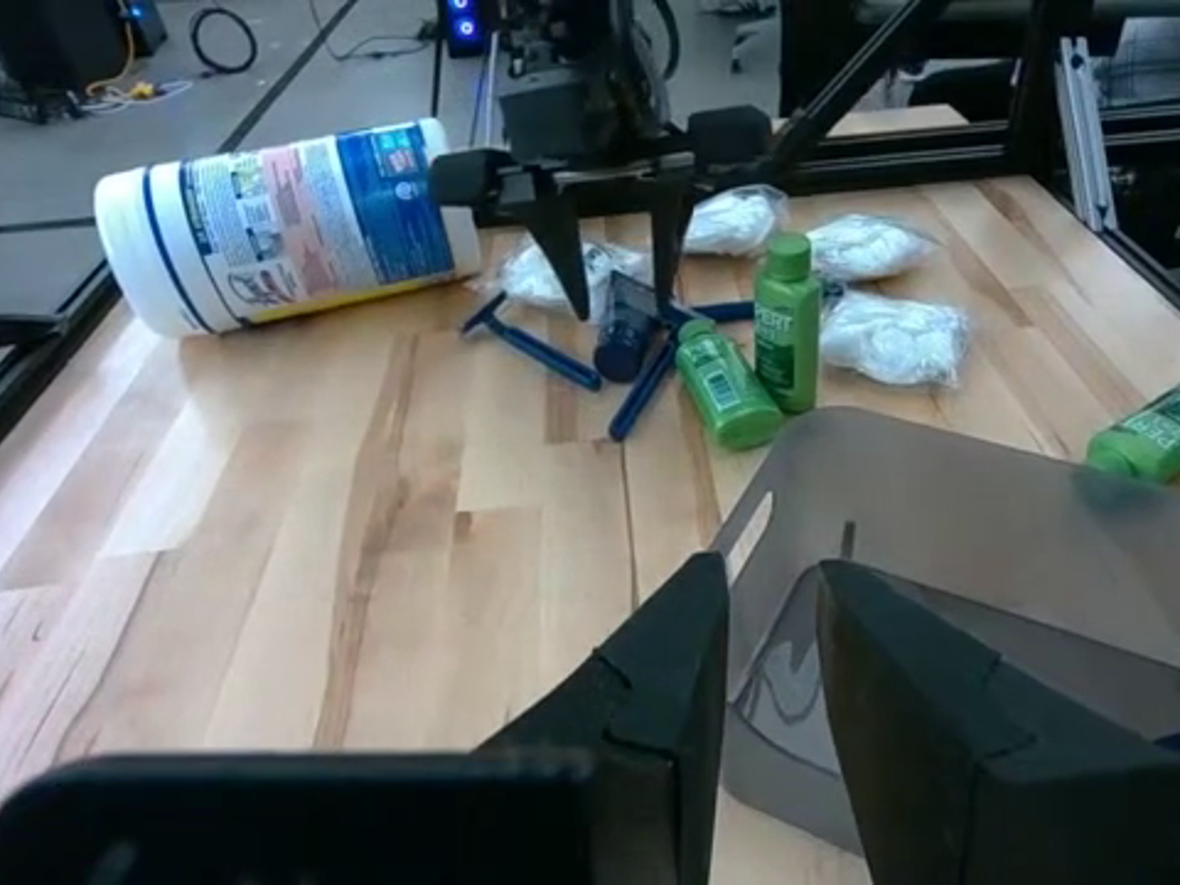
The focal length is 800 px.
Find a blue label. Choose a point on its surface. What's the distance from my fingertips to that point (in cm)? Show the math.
Where the fingertips would meet: pixel (774, 589), depth ≈ 11.0 cm
Blue label: pixel (384, 163), depth ≈ 49.8 cm
Forward = object depth - fingertip depth = 49.8 - 11.0 = 38.8 cm
Right of the fingertips ≈ -20.8 cm
Down from the fingertips ≈ -19.9 cm
Total distance = √(forward² + right² + down²) = √(38.8² + (-20.8)² + (-19.9)²) = 48.3 cm
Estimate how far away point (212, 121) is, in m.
3.263
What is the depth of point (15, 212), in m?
2.680
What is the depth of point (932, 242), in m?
0.569
